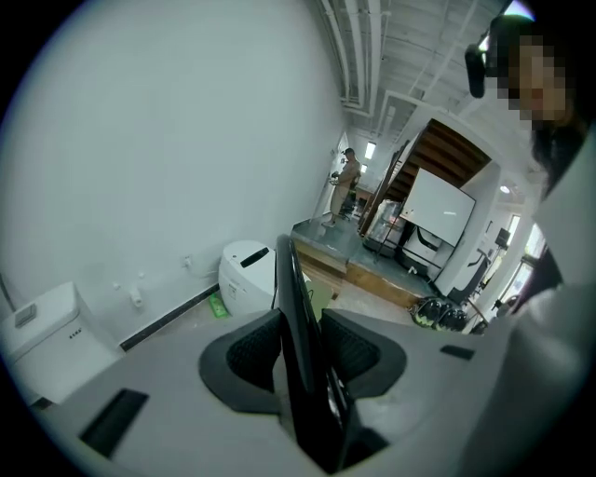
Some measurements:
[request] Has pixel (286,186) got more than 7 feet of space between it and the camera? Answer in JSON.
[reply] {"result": false}
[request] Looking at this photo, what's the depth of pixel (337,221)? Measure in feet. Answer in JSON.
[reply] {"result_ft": 14.0}
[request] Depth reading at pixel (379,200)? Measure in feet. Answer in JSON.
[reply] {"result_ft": 10.9}
